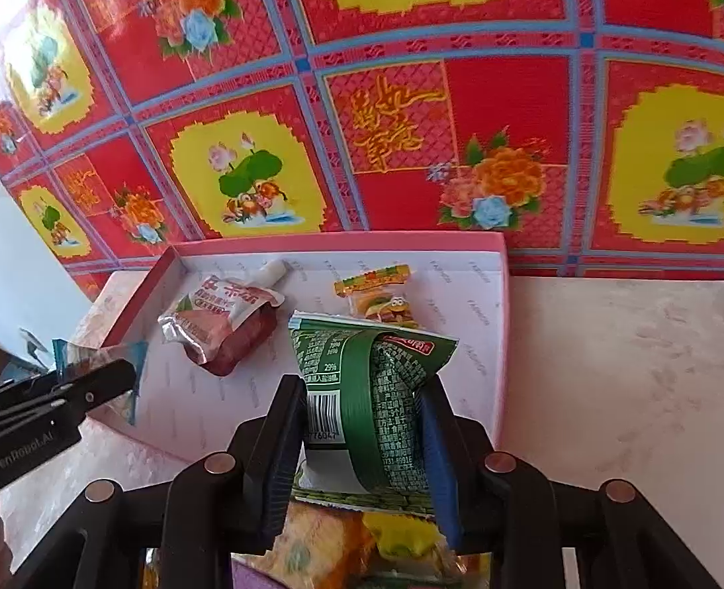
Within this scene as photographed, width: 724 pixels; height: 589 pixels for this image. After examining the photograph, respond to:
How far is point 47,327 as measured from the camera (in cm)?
71.1

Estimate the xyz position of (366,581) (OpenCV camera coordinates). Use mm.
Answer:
(2, 120, 140)

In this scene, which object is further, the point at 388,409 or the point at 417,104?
the point at 417,104

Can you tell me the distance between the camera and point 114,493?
6.5 centimetres

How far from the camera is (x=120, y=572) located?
0.052 metres

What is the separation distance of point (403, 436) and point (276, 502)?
40 millimetres

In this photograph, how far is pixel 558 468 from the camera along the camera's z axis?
17.1 cm

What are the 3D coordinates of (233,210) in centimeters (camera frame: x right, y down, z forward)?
(-9.7, -6.3, 29.2)

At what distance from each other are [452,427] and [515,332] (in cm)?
15.8

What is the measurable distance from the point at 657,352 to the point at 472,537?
0.197 meters

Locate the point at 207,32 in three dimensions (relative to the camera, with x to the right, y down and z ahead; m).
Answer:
(-0.089, -0.149, 0.185)

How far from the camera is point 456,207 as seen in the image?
0.242 meters

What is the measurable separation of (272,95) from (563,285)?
218 millimetres

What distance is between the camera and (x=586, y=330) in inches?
8.59

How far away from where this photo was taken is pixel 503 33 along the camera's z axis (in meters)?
0.155

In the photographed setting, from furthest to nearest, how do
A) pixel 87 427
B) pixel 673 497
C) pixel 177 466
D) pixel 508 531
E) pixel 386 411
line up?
pixel 87 427 → pixel 177 466 → pixel 673 497 → pixel 386 411 → pixel 508 531

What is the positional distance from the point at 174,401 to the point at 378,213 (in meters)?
0.191

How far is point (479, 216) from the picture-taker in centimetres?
24.3

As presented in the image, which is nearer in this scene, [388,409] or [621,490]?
[621,490]

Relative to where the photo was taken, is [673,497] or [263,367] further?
[263,367]

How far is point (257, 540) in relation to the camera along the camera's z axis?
65 millimetres

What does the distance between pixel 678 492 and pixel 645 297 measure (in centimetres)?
12.8

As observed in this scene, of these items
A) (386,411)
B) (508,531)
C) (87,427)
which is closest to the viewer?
(508,531)
